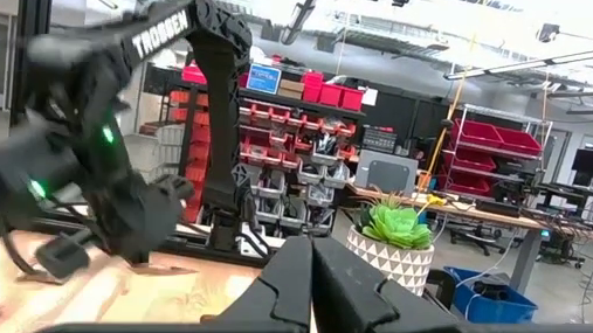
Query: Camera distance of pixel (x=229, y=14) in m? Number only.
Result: 0.51
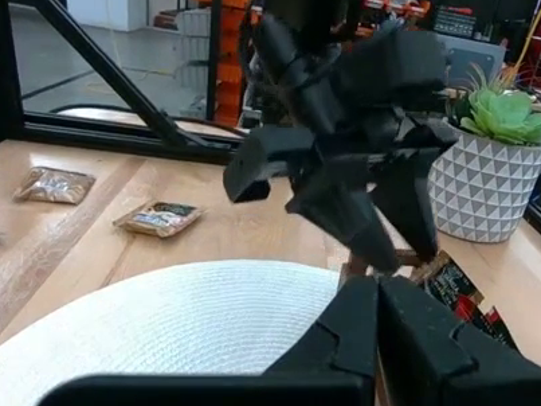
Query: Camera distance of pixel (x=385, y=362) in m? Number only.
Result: 0.09
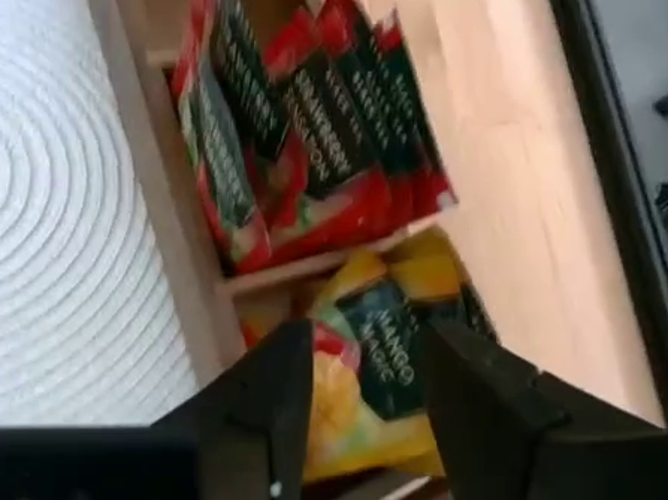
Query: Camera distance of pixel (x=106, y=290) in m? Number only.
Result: 0.17
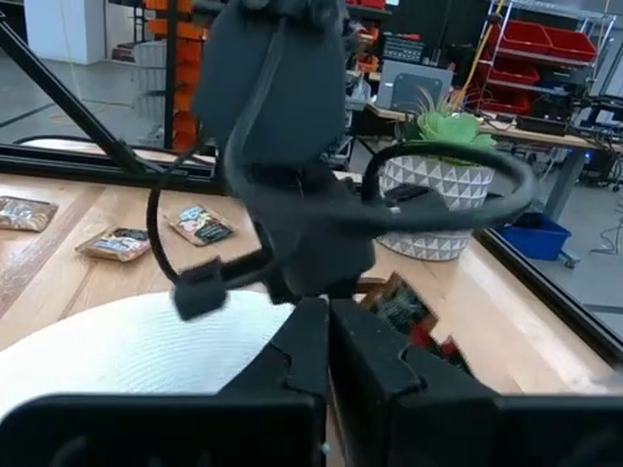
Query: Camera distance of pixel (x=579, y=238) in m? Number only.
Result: 3.12
